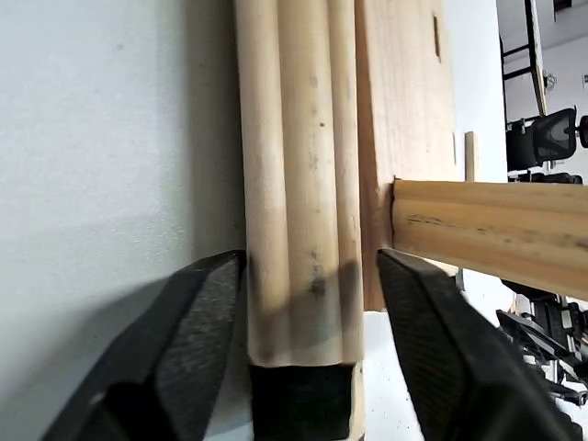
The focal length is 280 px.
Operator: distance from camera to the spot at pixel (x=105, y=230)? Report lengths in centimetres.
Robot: 7 centimetres
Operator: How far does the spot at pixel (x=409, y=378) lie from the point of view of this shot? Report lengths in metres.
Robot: 0.07 metres
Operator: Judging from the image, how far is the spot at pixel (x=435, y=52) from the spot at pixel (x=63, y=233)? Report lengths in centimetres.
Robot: 23 centimetres
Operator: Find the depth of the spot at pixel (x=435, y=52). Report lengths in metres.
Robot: 0.19 metres
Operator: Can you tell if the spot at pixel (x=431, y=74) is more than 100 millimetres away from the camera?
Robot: yes
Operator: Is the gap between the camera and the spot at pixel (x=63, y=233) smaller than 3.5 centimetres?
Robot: no
